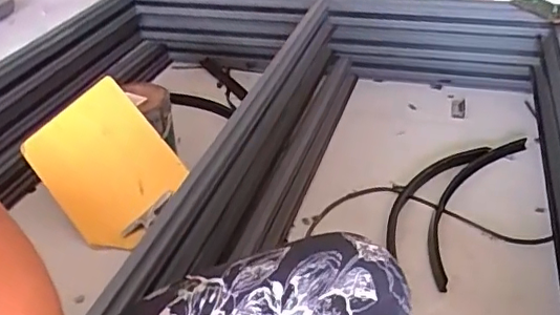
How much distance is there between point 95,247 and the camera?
3.617 feet

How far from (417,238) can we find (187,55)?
104.7cm

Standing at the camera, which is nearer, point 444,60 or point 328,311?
point 328,311

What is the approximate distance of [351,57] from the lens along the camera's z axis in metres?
1.709

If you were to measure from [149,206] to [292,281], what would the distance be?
0.735m

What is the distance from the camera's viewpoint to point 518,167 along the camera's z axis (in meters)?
1.253

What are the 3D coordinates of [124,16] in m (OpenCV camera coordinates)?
(-0.475, -0.430, 1.795)

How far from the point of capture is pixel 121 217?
1.110 meters

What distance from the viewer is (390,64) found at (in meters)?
1.665

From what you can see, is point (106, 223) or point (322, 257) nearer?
point (322, 257)

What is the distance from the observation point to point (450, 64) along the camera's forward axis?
1613 millimetres

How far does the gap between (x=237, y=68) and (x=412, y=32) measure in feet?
1.780

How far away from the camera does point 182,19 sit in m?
1.798

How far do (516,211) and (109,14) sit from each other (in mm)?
1313

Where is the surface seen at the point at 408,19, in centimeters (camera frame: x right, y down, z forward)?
(34.2, -36.7, 156.8)

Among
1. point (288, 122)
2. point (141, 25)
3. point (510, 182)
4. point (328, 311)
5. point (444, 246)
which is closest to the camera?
point (328, 311)

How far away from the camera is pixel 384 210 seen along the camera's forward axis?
1.220m

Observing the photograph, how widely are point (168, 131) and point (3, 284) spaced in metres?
0.901

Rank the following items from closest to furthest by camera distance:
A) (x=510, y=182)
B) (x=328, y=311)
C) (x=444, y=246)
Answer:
1. (x=328, y=311)
2. (x=444, y=246)
3. (x=510, y=182)

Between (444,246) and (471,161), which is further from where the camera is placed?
(471,161)

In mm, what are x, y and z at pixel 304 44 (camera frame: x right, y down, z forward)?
(72, -331, 1728)

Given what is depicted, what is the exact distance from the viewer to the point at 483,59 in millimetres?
1575

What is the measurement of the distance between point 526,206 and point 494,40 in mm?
570
